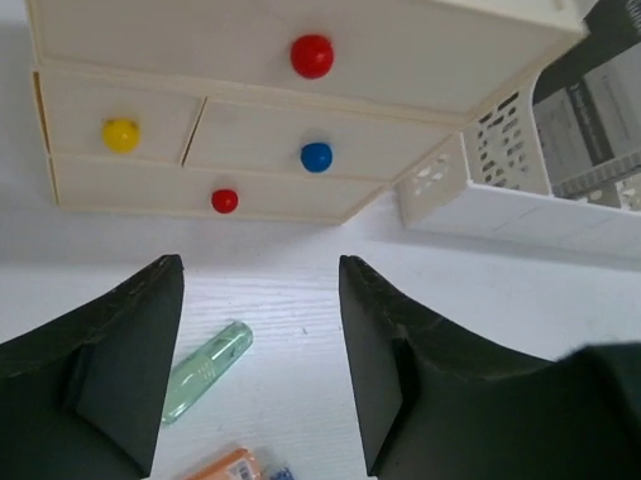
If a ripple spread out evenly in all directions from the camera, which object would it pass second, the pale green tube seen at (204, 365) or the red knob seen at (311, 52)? the pale green tube
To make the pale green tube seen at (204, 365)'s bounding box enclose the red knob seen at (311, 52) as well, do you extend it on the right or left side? right
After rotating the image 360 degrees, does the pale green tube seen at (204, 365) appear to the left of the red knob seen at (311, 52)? yes
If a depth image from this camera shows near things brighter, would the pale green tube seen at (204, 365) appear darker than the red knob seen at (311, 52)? yes
